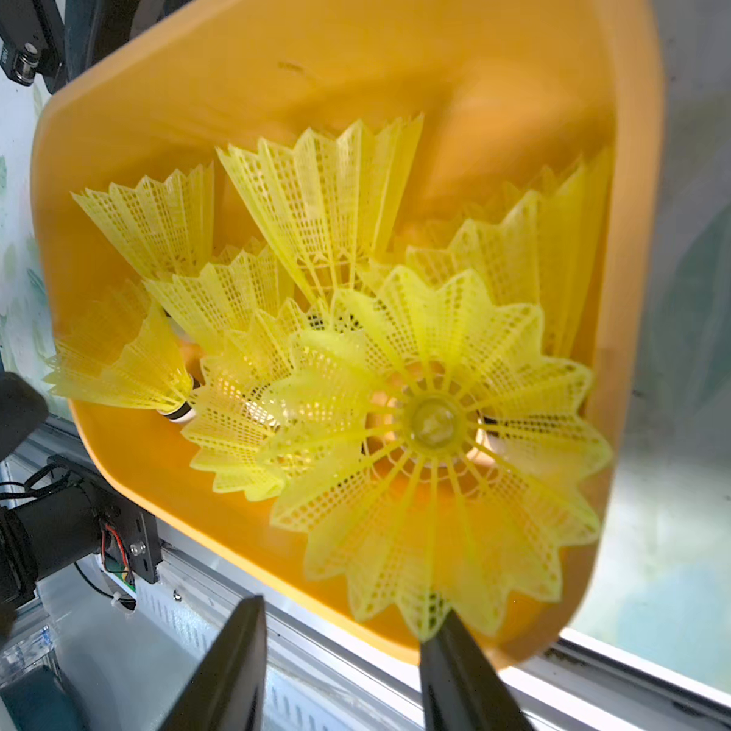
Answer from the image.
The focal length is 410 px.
Input: How far to go forward till I'm level with the storage box @ (310,56)? Use centimetres. Roughly is fine.
Output: 8 cm.
Input: what's the in-plane offset to the storage box @ (310,56) from the tool tip's line
Use centimetres. Roughly is fine.
Output: 1 cm to the left / 11 cm up.
